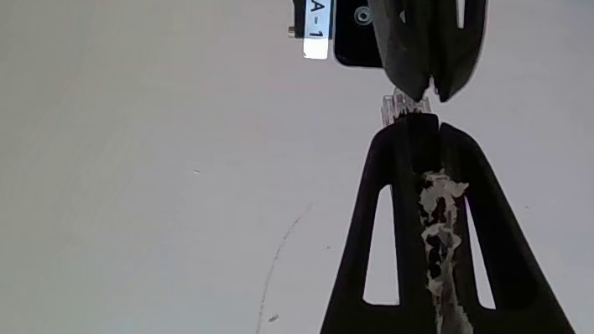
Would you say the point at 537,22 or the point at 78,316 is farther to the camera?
the point at 537,22

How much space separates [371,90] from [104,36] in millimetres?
238

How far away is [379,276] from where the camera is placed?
45.7 centimetres

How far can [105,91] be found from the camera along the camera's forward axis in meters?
0.49

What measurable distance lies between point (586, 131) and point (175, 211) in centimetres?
37.9

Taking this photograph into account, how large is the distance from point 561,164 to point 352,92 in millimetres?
204

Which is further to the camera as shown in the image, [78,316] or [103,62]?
[103,62]

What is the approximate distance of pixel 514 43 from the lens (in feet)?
1.69

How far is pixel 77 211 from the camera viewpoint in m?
0.46

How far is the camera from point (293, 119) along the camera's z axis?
48.6 cm

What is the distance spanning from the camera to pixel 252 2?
1.701ft

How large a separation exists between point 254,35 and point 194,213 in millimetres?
171

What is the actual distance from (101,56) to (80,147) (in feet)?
0.27

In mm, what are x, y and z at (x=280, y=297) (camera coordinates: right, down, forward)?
(-12, 103, 440)

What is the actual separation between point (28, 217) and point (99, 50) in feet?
0.50

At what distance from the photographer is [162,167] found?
1.546ft

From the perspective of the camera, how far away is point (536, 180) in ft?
1.54

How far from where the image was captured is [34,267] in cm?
44.7

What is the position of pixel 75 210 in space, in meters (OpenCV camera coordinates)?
(-0.172, 0.034, 0.460)

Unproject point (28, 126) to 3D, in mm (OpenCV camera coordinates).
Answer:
(-216, -34, 479)

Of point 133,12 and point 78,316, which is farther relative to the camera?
point 133,12
